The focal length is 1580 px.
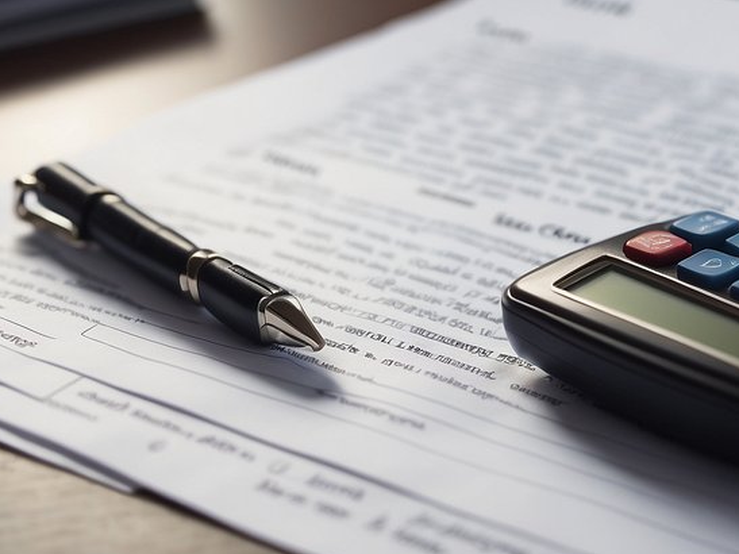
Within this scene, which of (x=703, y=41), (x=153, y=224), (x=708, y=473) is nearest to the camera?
(x=708, y=473)

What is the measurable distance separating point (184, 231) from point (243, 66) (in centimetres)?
19

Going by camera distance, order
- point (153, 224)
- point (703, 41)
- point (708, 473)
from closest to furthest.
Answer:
point (708, 473), point (153, 224), point (703, 41)

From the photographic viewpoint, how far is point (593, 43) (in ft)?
2.37

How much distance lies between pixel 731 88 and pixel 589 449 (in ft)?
0.97

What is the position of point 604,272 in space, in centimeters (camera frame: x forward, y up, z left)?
(45, 0, -7)

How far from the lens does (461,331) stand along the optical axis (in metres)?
0.48

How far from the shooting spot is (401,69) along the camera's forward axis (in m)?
0.70

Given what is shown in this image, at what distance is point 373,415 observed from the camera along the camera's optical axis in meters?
0.43

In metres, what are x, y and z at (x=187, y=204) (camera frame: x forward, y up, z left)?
(0.57, 0.03, 0.07)

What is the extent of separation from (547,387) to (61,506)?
0.14 metres

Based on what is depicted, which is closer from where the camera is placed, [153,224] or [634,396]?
[634,396]

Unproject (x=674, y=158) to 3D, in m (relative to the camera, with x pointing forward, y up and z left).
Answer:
(0.60, 0.05, -0.12)

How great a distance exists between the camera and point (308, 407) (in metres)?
0.44

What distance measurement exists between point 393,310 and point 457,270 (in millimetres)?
36

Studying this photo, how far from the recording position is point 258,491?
40 centimetres

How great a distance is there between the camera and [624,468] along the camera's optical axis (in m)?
0.41

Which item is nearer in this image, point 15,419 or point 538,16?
point 15,419

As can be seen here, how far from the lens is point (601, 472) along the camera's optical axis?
404mm

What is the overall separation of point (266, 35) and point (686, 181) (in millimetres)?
254

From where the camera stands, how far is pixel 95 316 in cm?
49

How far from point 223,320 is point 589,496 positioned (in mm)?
133
